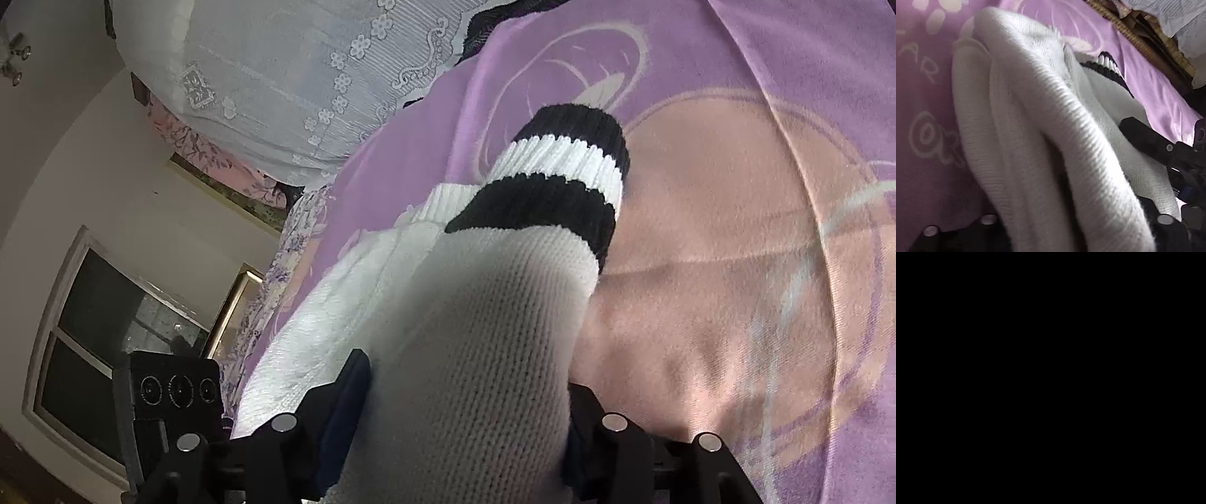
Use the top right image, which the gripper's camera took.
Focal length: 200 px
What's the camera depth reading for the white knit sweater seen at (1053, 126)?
7.9 centimeters.
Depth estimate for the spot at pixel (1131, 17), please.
54.9 centimeters.
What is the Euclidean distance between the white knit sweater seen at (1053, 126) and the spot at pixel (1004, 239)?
5.5 centimeters.
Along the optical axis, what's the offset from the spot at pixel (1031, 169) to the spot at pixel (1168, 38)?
49.0 centimeters.
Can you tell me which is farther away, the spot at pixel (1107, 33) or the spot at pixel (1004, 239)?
The spot at pixel (1107, 33).
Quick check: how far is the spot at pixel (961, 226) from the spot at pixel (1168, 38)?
75.0 centimeters.
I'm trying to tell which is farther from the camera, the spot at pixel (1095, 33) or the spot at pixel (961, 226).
The spot at pixel (1095, 33).
